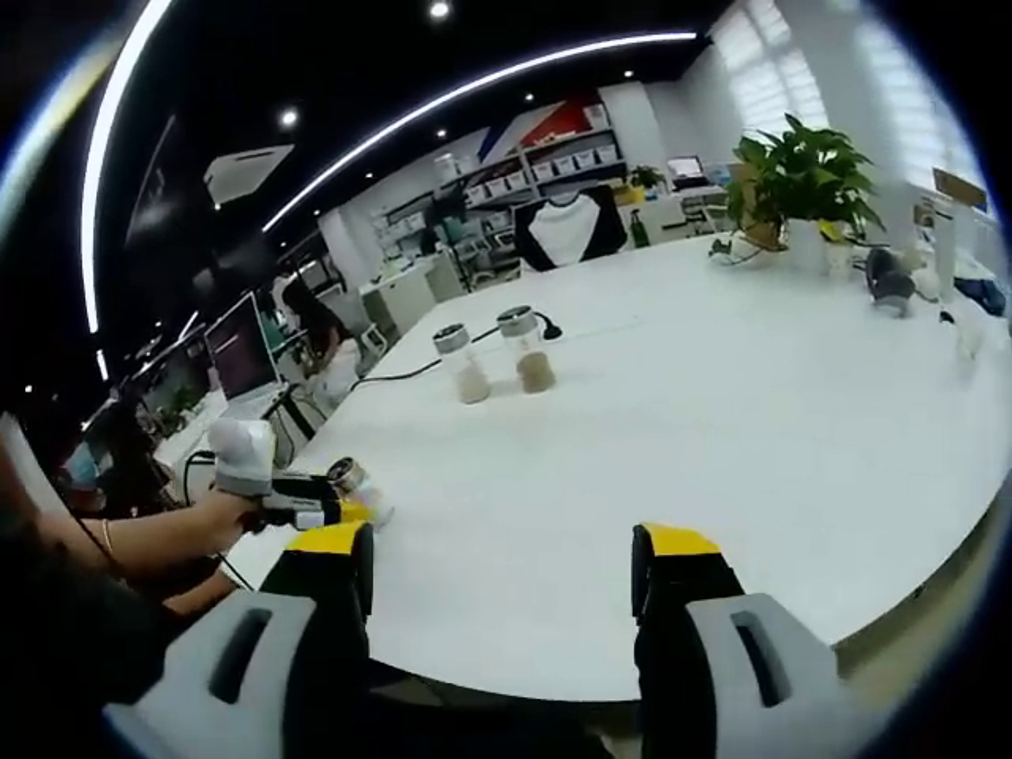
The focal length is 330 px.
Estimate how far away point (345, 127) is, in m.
2.835
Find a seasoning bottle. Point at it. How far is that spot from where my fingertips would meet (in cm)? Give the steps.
Where the fingertips would meet: at (530, 514), depth ≈ 12.8 cm
Seasoning bottle: at (451, 340), depth ≈ 49.7 cm
Ahead = object depth - fingertip depth = 49.7 - 12.8 = 36.9 cm
Right of the fingertips ≈ -8.8 cm
Down from the fingertips ≈ -11.2 cm
Total distance = √(ahead² + right² + down²) = √(36.9² + (-8.8)² + (-11.2)²) = 39.6 cm
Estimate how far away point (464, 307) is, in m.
1.111
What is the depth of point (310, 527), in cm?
27.0
